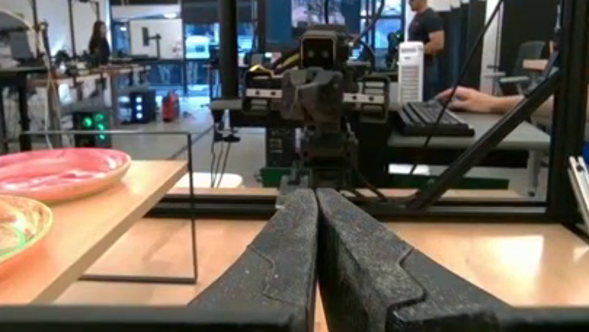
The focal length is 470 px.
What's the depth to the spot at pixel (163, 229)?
roughly 28.6 inches
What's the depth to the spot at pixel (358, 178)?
roughly 34.7 inches
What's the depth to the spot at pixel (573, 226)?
roughly 28.9 inches
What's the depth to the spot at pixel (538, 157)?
roughly 39.5 inches
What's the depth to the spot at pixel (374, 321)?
roughly 2.6 inches
